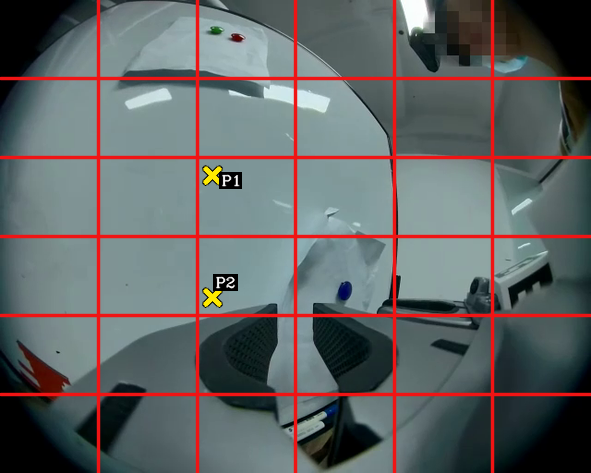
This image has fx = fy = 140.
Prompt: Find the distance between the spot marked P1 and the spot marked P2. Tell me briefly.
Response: Just about 10.7 cm.

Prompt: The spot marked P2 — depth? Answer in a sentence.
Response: The camera is 10.2 cm from the spot marked P2.

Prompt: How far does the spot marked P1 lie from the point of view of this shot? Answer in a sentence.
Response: It's roughly 10.9 cm from the lens.

